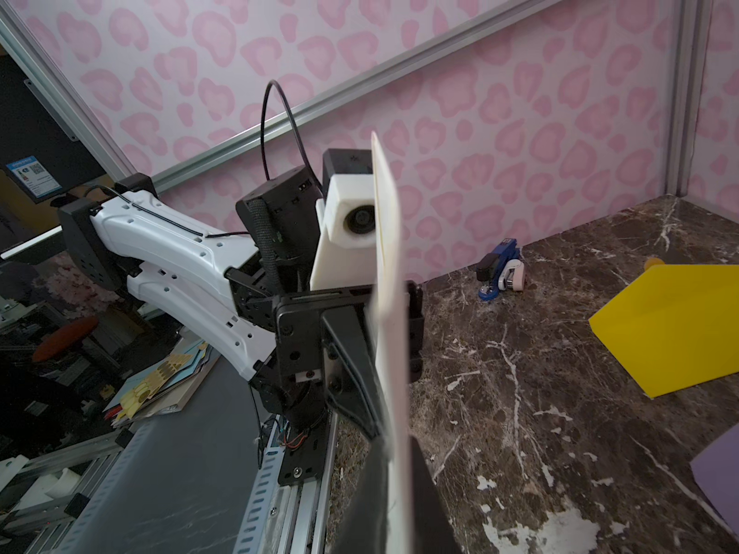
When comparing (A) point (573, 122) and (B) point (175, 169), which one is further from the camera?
(B) point (175, 169)

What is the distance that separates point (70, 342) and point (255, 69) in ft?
7.472

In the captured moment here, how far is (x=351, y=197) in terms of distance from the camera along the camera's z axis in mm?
153

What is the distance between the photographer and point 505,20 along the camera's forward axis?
0.473m

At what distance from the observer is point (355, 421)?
171mm

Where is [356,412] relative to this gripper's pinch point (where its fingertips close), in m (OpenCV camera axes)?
(-0.014, 0.018, 0.074)

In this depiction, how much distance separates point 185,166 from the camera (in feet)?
2.074

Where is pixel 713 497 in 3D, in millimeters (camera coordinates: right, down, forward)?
(312, 187, 258)

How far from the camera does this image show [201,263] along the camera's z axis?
0.326m

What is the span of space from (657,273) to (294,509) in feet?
1.936

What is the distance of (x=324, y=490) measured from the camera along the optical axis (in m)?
0.425

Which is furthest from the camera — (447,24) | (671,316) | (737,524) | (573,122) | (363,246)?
(573,122)

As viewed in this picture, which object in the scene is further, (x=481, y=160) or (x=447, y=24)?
(x=481, y=160)

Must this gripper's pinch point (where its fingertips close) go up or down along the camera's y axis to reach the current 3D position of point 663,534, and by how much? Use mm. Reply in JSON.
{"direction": "down", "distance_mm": 164}

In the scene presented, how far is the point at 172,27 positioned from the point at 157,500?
0.739m

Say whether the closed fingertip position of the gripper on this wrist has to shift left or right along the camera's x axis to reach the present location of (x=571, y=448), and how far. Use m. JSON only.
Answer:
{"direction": "right", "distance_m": 0.223}

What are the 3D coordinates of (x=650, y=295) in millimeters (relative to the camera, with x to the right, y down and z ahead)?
(401, 25, 414)

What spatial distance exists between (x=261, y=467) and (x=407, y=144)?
591 mm

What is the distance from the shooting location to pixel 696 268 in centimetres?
40.0

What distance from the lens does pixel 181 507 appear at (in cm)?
50.5

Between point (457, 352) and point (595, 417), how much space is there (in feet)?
0.675

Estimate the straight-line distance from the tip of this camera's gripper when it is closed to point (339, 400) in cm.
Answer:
9.7

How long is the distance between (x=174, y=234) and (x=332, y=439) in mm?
345

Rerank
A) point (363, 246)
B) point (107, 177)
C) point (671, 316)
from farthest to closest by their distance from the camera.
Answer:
point (107, 177) → point (671, 316) → point (363, 246)

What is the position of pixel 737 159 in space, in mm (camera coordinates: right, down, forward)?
(613, -183, 473)

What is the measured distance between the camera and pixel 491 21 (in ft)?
1.573
